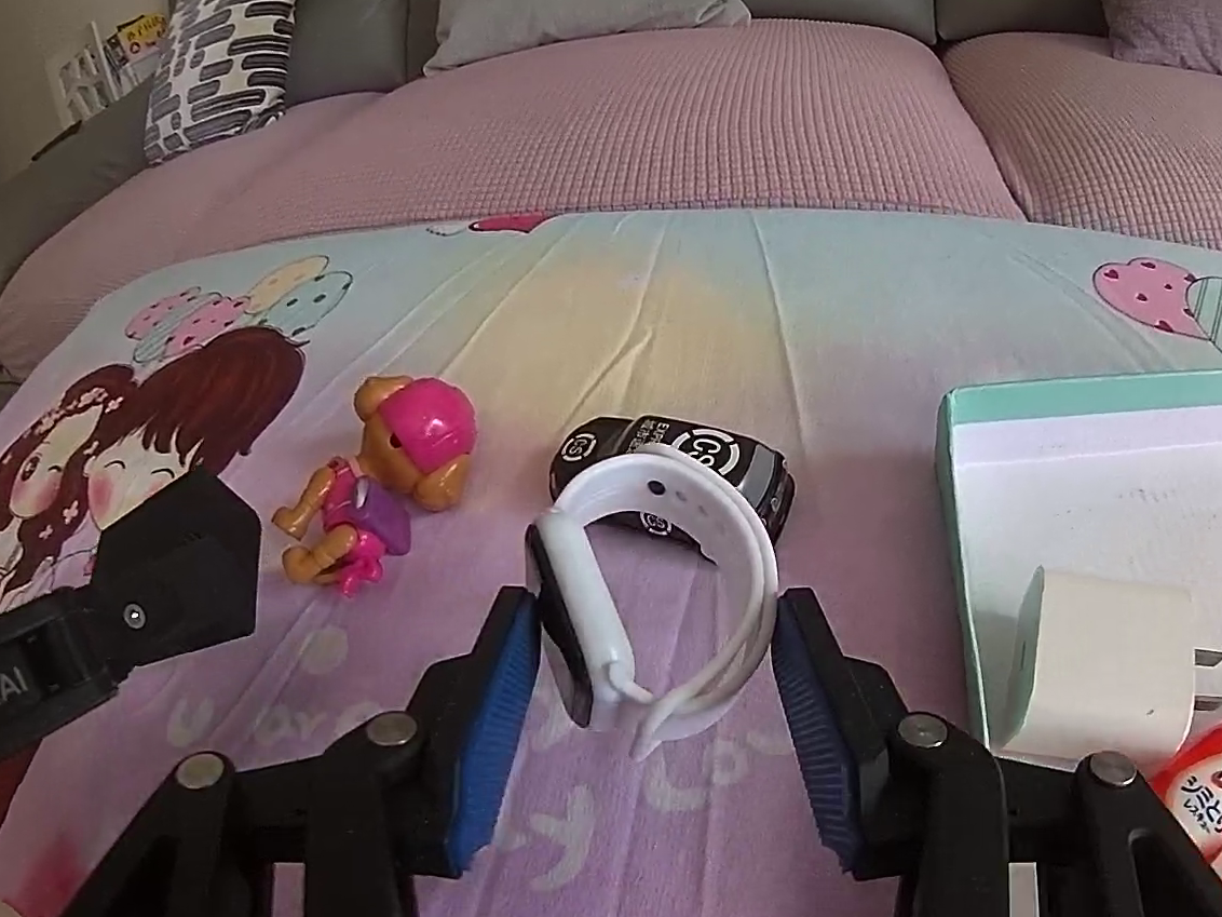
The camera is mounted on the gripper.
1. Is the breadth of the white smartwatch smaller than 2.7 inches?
yes
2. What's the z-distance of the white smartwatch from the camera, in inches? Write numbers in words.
four inches
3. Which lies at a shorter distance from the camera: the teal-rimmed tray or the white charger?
the white charger
